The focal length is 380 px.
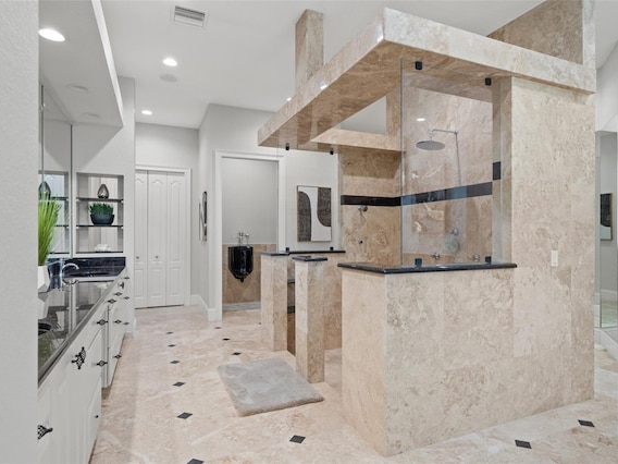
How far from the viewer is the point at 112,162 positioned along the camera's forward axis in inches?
181

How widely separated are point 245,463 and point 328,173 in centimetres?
301

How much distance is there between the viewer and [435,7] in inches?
122

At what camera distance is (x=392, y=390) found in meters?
2.11

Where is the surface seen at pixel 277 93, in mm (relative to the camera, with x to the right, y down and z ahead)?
(-409, -1848, 5112)

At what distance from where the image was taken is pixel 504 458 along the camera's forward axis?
2070 millimetres

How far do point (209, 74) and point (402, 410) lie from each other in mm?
4076

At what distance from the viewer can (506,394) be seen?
2449 millimetres

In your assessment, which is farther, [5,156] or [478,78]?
[478,78]

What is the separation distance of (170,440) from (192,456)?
0.25 meters

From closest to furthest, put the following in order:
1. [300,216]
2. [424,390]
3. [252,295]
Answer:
[424,390] < [300,216] < [252,295]

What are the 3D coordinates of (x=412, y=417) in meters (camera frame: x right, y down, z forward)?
(0.60, 1.06, 2.17)

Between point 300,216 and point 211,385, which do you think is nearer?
point 211,385

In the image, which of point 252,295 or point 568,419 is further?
point 252,295

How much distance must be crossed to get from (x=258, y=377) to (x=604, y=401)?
104 inches

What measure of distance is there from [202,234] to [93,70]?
312 cm

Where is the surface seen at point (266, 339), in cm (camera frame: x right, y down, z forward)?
(-48, 119, 429)

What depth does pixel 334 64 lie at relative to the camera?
8.77 ft

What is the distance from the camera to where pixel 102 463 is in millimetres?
2118

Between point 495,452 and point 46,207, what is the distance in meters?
3.00

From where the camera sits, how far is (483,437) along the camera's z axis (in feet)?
7.49

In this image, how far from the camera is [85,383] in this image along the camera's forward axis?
1879mm

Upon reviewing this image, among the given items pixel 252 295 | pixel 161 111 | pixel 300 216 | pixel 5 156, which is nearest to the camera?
pixel 5 156
